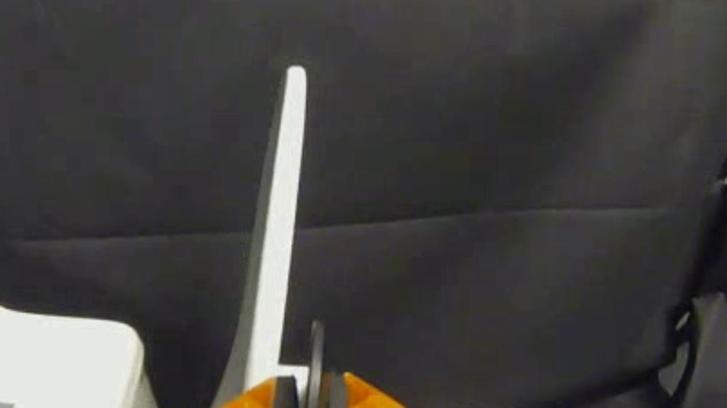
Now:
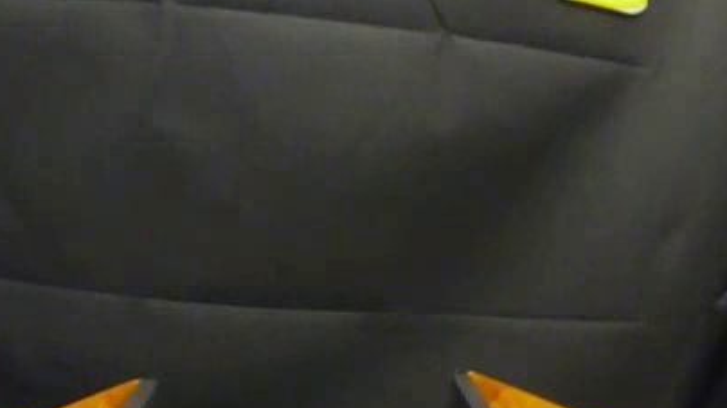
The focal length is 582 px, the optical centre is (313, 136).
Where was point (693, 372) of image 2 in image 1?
[695, 249]
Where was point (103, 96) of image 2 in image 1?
[220, 42]
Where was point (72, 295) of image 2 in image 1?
[204, 236]
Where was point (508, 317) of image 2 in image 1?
[568, 211]
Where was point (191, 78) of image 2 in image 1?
[305, 20]
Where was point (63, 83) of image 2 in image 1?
[177, 32]
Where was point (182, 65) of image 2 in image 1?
[296, 9]
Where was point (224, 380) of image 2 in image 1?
[347, 291]
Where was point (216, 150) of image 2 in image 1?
[334, 85]
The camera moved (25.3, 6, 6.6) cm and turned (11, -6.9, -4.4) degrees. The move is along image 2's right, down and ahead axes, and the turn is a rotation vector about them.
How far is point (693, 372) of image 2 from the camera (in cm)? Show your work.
In image 1: (695, 249)
Lens distortion: too large to triangulate
Estimated depth ≈ 77.5 cm
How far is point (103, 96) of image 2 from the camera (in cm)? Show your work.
In image 1: (220, 42)
Lens distortion: too large to triangulate
Estimated depth ≈ 73.1 cm
